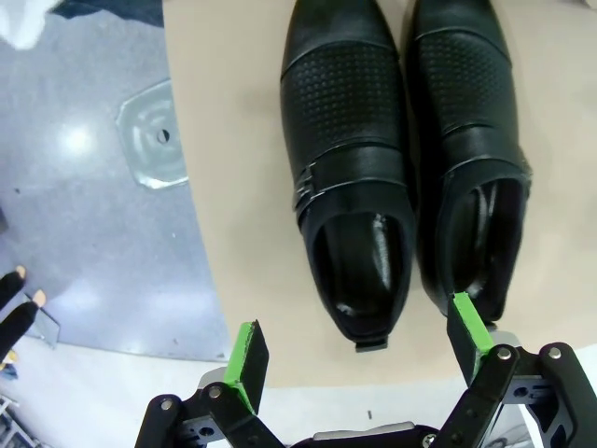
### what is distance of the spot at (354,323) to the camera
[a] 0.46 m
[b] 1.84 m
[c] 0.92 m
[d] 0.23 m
d

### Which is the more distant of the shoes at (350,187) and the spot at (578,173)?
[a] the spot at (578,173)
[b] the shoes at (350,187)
a

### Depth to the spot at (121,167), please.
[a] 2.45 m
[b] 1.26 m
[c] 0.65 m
b

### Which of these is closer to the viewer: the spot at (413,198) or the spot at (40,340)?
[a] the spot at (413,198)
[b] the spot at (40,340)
a

